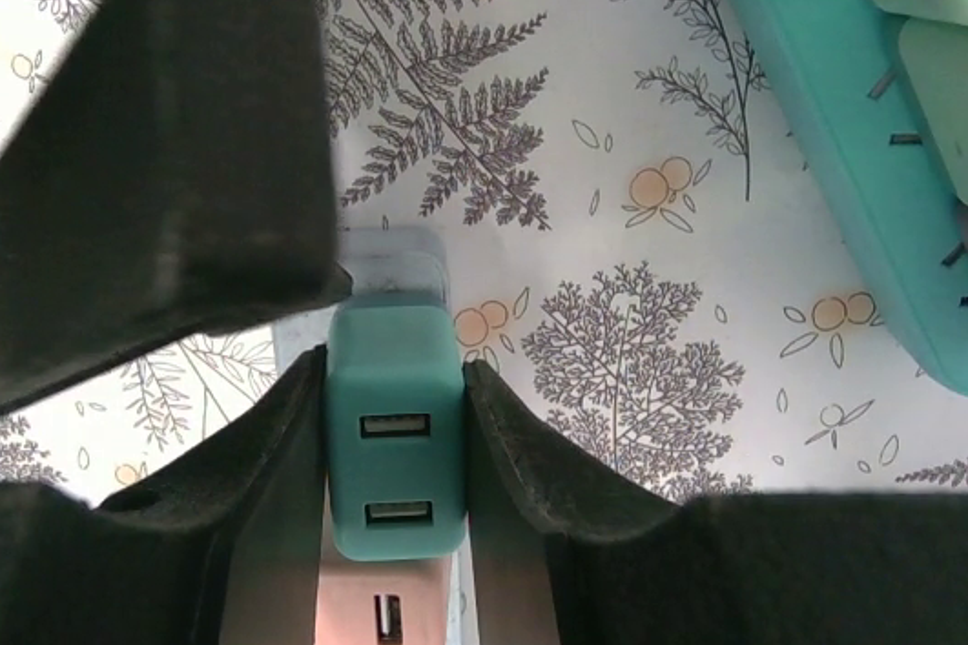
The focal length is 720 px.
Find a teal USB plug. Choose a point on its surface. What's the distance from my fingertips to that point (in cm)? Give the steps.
Where the fingertips would meet: pixel (398, 372), depth ≈ 14.9 cm
Teal USB plug: pixel (392, 447), depth ≈ 12.8 cm
Ahead = object depth − fingertip depth = 12.8 − 14.9 = -2.1 cm
Right of the fingertips ≈ -0.1 cm
Down from the fingertips ≈ 1.1 cm
Total distance = √(ahead² + right² + down²) = √((-2.1)² + (-0.1)² + 1.1²) = 2.4 cm
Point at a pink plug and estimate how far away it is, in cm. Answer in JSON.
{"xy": [387, 611], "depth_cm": 14.1}
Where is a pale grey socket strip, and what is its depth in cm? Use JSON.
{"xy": [400, 261], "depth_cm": 17.2}
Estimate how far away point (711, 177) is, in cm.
18.3
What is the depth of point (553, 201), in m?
0.187
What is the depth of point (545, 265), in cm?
19.3
